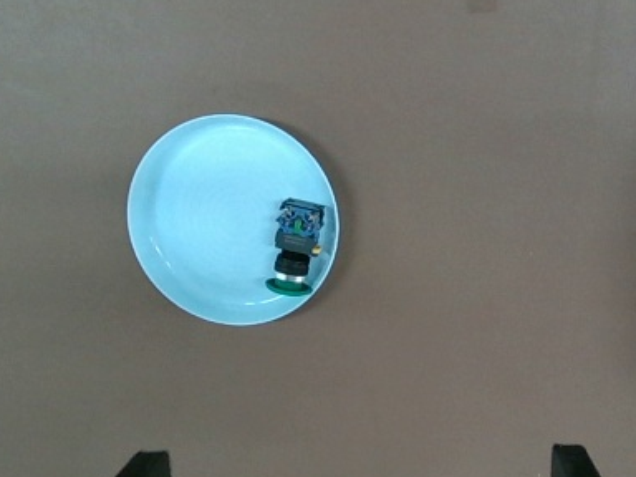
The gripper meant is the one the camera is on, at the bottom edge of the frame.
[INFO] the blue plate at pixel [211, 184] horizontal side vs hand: left
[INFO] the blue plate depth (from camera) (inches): 22.0
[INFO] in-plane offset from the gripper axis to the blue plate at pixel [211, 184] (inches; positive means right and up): [-6.3, 2.1]
